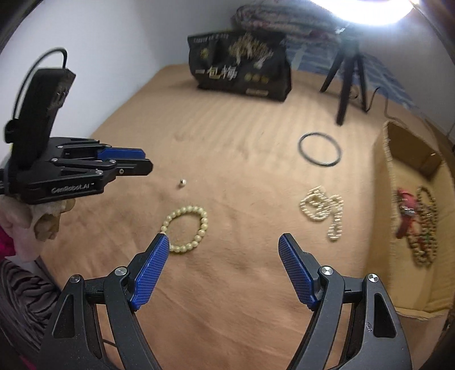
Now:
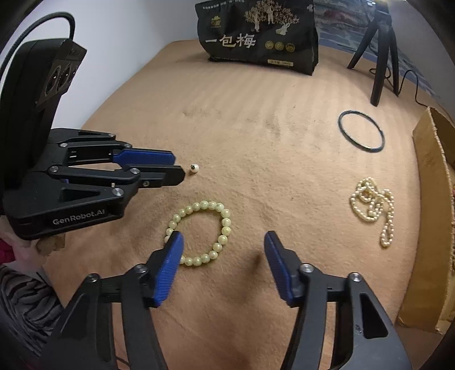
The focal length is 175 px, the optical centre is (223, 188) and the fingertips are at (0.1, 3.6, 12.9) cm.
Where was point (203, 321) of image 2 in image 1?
[187, 294]
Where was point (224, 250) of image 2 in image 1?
[202, 240]
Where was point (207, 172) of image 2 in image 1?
[192, 185]
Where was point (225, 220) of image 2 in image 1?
[203, 219]
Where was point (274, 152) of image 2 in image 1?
[242, 170]
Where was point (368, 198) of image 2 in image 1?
[317, 202]
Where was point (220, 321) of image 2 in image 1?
[199, 294]
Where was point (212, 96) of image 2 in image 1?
[199, 123]
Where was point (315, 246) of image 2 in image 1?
[269, 238]
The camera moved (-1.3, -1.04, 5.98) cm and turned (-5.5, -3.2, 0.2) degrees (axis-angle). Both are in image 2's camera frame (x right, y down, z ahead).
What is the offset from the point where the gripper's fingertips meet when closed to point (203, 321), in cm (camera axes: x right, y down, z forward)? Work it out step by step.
Match in image 1: (187, 294)
Lens distortion: too large to triangulate
Estimated depth ~ 11.3 cm
Right of the camera ~ -1.7 cm
Down from the camera ~ 10.9 cm
From the fingertips = (right, down, depth) - fingertips = (-1.7, 10.9, 11.3) - (0.1, 3.6, 12.9) = (-1.8, 7.3, -1.6) cm
Between the fingers? no
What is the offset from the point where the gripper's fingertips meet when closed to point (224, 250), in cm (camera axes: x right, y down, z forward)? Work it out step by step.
Match in image 1: (202, 240)
Lens distortion: small
Corrected for the turn = (202, 240) rotated by (5.5, 3.2, -0.2) degrees = (212, 222)
Parallax in y = 222 - 250 = -28 px
Pixels from centre = 222 - 188 = 34 px
Depth = (focal length * move down - pixels from centre * move ahead) / parallax = (175 * (-1.04) - 34 * 5.98) / (-28) = (-182 - 203.32) / (-28) = -385.32 / (-28) = 13.8 cm
Right of the camera ~ 0.1 cm
Down from the camera ~ 5.1 cm
From the fingertips = (right, down, depth) - fingertips = (0.1, 5.1, 13.8) - (0.1, 3.6, 12.9) = (0.0, 1.5, 0.9) cm
Between the fingers? maybe
